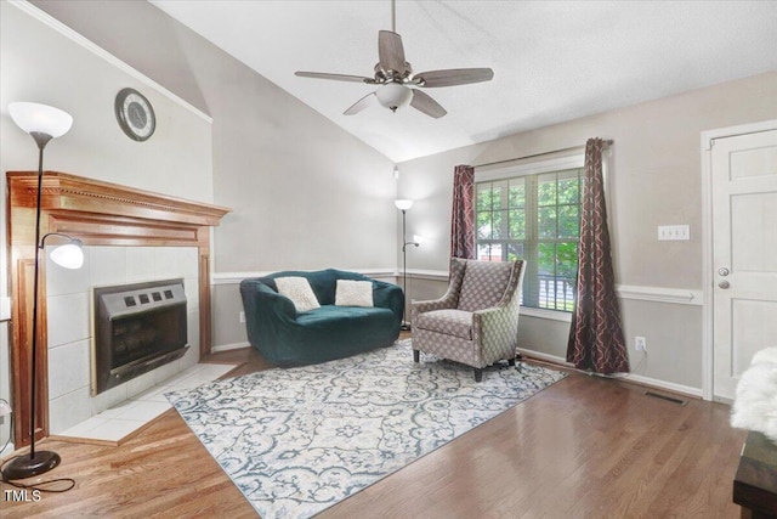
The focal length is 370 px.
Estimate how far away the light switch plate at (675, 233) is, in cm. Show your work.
Edges: (657, 233), (690, 232)
Physical span ≈ 25.7 cm
Span in pixels = √((690 - 657)² + (233 - 232)²) = 33 px
Depth = focal length × physical span / span in pixels = 370 × 25.7 / 33 = 288.2 cm
